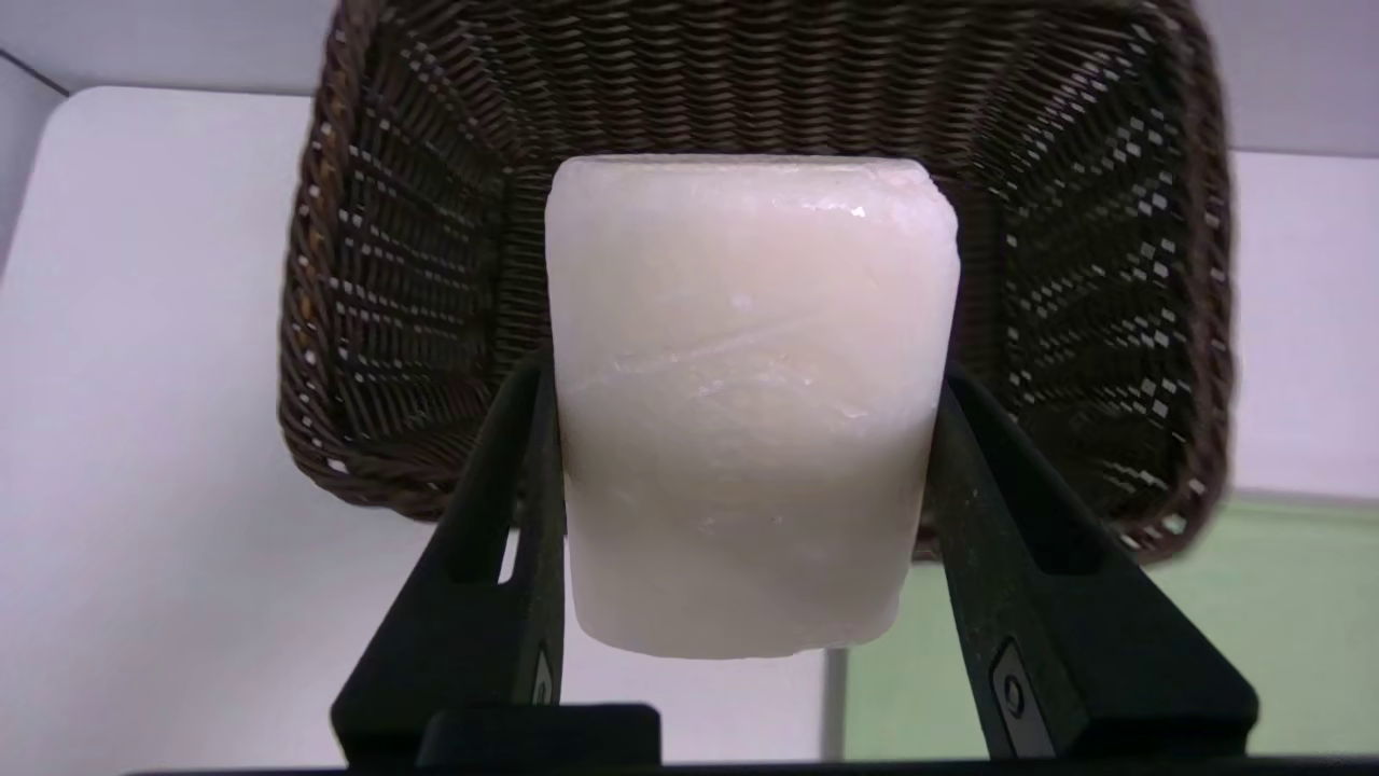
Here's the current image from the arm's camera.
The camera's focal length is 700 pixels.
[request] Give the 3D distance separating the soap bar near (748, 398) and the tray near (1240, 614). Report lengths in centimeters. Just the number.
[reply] 29.7
